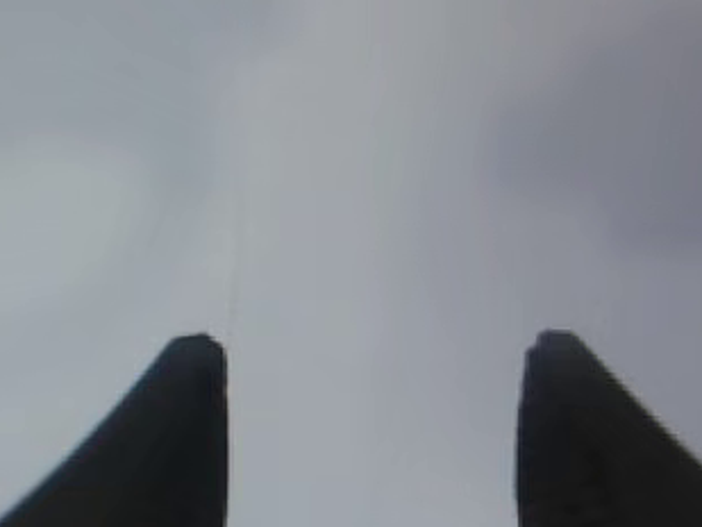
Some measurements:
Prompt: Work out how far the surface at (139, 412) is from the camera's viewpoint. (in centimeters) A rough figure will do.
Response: 10 centimeters from the camera.

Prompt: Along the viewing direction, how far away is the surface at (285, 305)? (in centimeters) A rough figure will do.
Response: 28 centimeters from the camera.

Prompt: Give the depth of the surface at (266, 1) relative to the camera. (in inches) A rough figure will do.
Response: 11 inches.

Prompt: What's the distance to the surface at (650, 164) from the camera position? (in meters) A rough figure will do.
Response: The depth is 0.29 meters.

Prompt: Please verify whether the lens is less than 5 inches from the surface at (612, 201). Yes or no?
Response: no

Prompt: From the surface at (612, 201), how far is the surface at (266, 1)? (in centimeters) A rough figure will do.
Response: Looks like 10 centimeters.

